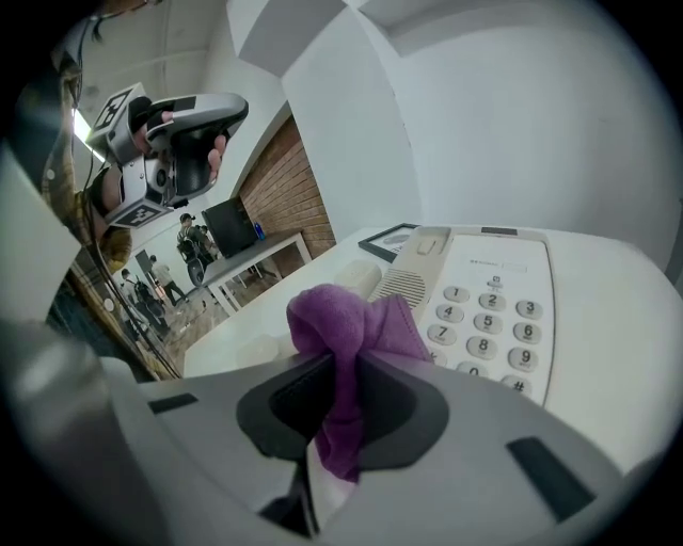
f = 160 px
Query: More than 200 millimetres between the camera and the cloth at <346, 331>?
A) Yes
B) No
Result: B)
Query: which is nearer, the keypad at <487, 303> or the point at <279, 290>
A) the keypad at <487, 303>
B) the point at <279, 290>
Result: A)
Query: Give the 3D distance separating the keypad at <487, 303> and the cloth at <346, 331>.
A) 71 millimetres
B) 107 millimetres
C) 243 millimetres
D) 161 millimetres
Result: B)
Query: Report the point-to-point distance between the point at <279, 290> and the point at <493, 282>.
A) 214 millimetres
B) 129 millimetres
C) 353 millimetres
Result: C)
